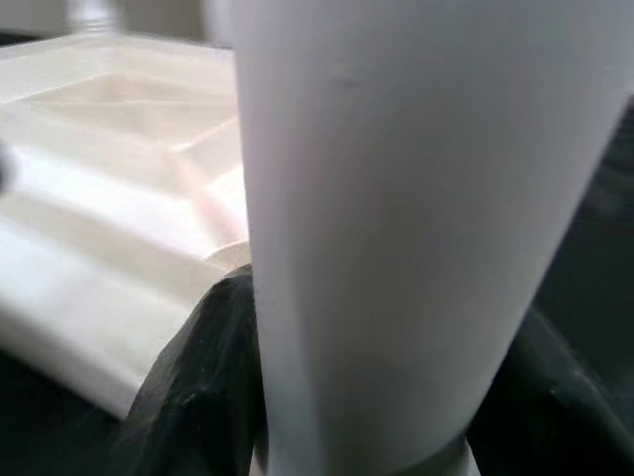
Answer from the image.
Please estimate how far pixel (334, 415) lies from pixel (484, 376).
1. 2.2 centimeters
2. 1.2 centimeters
1. 2.2 centimeters
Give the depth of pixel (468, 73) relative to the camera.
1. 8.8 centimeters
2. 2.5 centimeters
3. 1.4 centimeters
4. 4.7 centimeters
4. 4.7 centimeters
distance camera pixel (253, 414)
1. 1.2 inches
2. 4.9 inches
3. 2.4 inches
3. 2.4 inches
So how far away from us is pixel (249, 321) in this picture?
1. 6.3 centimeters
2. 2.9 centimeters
1. 6.3 centimeters
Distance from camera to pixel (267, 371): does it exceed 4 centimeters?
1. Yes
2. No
1. Yes
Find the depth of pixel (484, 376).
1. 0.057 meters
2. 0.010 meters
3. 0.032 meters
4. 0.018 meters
1. 0.057 meters
